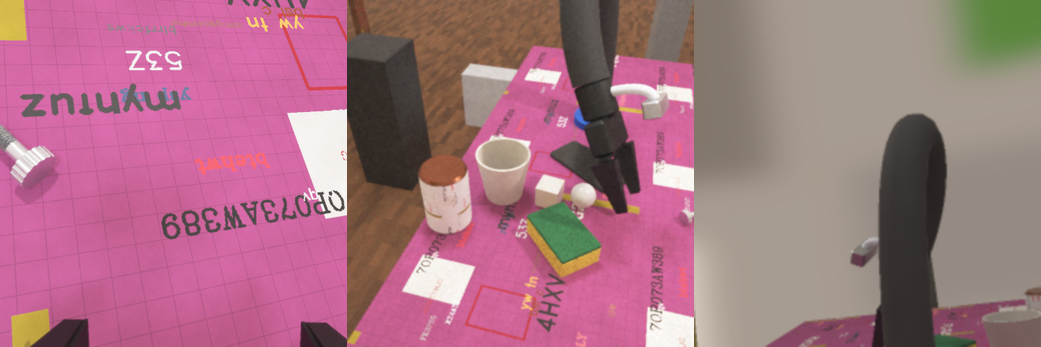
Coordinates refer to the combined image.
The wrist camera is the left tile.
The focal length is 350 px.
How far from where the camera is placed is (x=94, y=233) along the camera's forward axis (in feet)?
0.655

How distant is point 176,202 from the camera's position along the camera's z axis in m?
0.219

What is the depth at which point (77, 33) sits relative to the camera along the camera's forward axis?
9.88 inches

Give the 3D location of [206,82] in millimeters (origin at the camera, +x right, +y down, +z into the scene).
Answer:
(24, -68, 262)

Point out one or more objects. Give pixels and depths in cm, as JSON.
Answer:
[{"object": "bolt", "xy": [26, 161], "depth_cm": 18.2}]

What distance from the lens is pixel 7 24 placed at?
240 mm

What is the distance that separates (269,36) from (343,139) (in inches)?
4.16

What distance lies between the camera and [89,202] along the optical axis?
206mm

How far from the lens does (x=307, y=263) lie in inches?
8.82

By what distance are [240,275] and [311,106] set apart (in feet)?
0.491

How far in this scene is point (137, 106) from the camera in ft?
0.785

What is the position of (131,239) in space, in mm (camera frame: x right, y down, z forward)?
(-24, 38, 203)

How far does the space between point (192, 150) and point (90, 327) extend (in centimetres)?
12.2

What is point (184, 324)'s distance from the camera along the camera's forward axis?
19.2cm

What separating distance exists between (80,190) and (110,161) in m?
0.026
